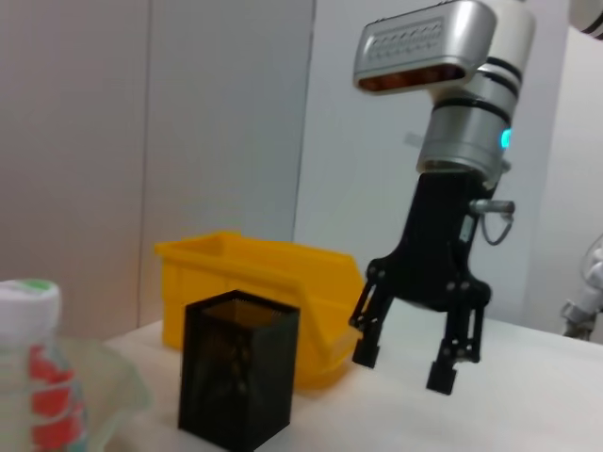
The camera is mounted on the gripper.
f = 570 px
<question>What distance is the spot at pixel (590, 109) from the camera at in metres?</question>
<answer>2.37 metres</answer>
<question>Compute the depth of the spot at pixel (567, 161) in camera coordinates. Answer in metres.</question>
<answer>2.43 metres</answer>
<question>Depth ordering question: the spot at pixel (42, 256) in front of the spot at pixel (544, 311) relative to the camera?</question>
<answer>Yes</answer>
